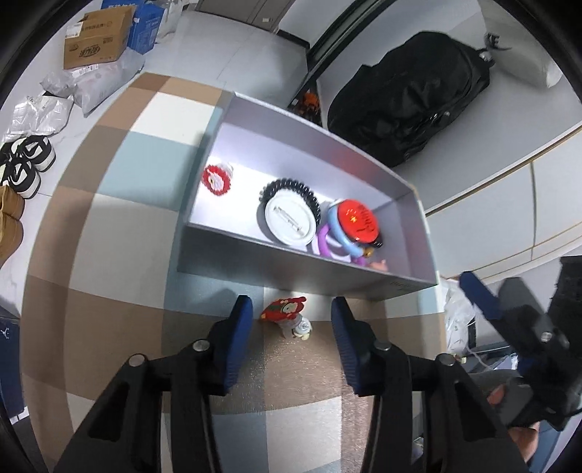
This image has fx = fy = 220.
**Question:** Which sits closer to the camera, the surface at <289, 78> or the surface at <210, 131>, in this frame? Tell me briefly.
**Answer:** Pretty sure it's the surface at <210, 131>.

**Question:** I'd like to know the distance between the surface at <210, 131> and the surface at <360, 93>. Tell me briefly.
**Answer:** ~44.7 cm

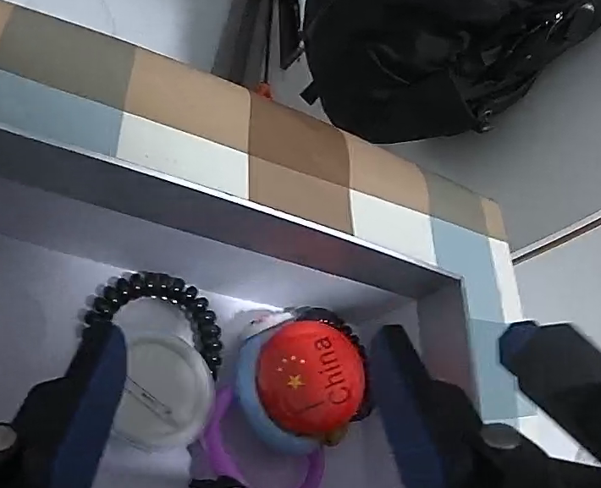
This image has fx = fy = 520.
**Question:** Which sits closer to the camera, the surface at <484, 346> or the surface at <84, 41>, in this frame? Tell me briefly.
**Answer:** Pretty sure it's the surface at <84, 41>.

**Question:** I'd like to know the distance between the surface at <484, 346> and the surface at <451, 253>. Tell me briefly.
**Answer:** ~6.1 cm

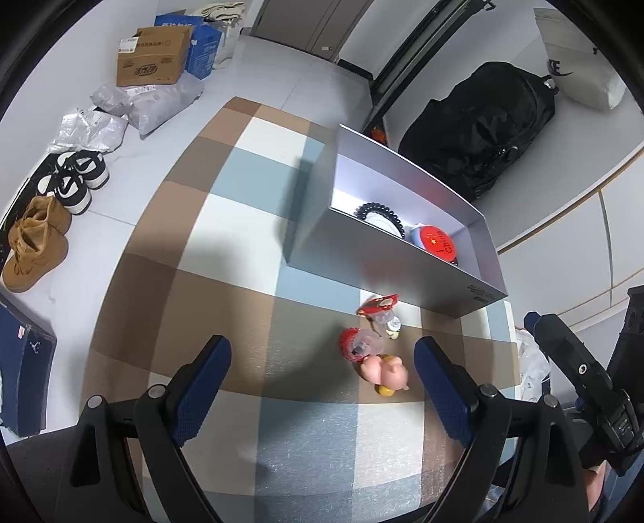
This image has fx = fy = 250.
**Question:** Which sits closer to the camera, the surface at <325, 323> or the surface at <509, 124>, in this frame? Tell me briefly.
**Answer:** Pretty sure it's the surface at <325, 323>.

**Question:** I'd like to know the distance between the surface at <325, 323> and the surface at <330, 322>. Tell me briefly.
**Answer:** ~0.4 cm

